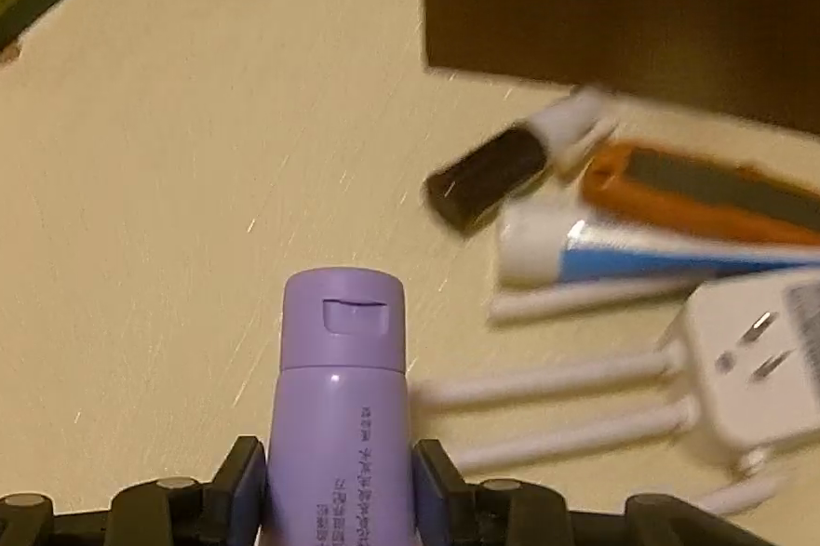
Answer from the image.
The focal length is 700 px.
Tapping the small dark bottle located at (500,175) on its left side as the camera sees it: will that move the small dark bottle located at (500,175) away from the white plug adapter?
no
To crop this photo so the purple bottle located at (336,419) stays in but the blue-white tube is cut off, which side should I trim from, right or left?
right
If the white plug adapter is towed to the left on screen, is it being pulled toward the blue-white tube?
yes
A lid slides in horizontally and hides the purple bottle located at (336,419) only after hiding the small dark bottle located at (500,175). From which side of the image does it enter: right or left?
right
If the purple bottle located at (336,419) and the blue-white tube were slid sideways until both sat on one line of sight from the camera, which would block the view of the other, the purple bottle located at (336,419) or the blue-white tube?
the purple bottle
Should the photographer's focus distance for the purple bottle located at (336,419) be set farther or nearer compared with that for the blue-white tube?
nearer
